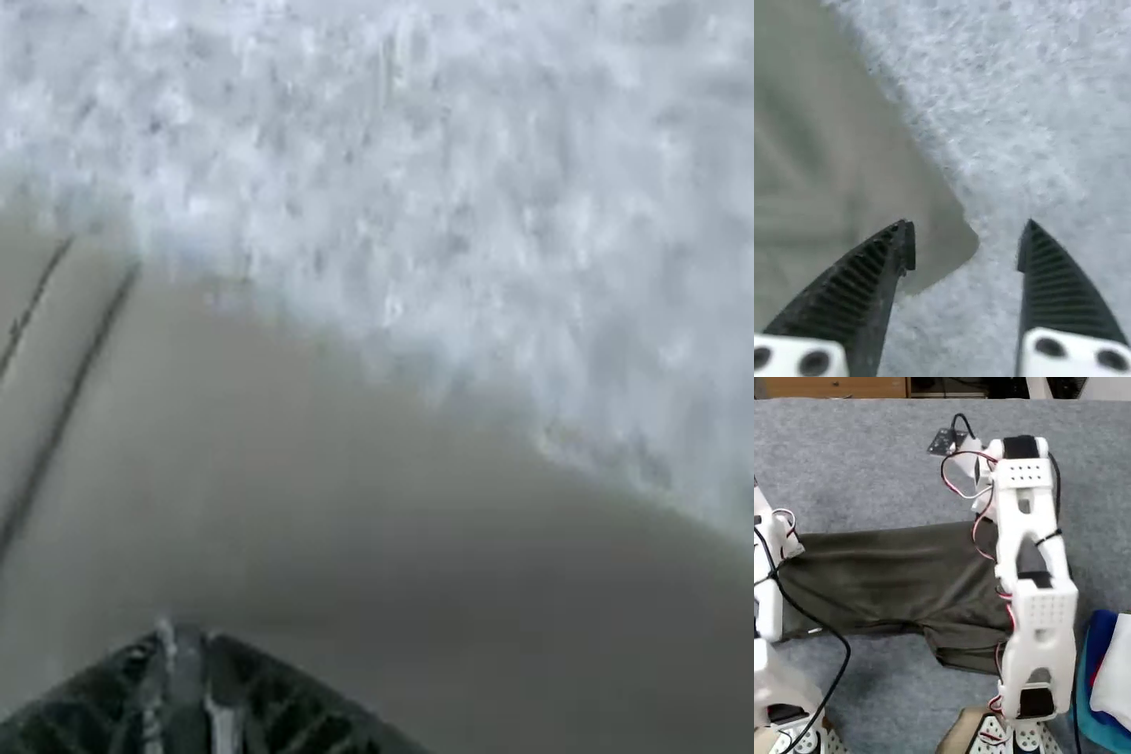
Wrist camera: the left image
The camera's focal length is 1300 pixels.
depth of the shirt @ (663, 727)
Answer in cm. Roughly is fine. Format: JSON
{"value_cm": 13}
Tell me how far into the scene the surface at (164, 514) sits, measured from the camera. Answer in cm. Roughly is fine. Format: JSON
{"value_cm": 12}
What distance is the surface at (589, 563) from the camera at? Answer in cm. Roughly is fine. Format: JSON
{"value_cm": 13}
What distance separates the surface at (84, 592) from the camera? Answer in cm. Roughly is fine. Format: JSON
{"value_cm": 12}
